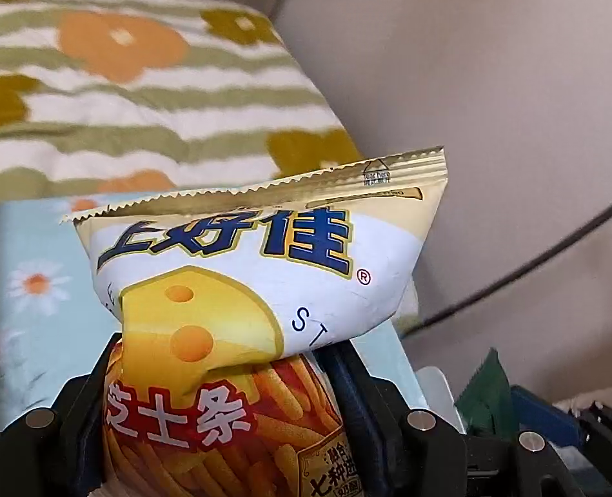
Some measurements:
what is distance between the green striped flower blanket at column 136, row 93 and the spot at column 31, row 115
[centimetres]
~21.9 cm
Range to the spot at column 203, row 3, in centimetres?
~102.7 cm
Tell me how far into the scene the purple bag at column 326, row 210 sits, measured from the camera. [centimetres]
No purple bag in view
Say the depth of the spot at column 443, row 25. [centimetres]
~76.8 cm
